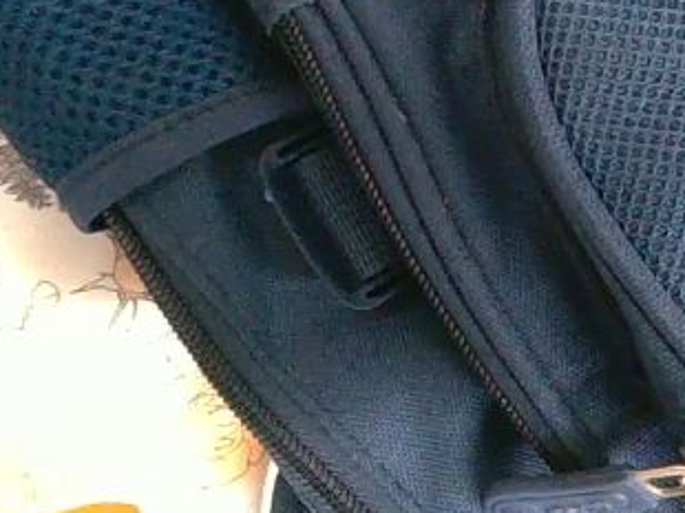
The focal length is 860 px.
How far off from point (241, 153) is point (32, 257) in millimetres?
65

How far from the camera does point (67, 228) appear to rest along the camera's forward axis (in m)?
0.198

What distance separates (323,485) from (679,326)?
68 millimetres

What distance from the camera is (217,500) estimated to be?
19.6 centimetres

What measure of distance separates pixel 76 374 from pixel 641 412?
0.120m

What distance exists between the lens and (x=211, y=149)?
0.157 metres

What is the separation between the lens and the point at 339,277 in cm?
15.3

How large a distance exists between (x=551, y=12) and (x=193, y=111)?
2.54 inches

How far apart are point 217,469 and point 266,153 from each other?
0.080 m

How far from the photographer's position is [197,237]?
0.158m

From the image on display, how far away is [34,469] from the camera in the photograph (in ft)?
0.626

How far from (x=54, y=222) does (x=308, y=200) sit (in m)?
0.073

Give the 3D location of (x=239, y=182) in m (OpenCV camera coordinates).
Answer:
(-0.018, -0.013, 0.157)

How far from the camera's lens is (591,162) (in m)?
0.125

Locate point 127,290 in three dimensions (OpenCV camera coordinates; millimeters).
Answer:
(-47, 7, 199)

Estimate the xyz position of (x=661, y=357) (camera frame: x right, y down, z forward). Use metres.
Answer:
(0.048, 0.015, 0.125)

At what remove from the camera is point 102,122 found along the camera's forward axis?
156mm

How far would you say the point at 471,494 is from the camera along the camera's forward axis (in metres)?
0.151
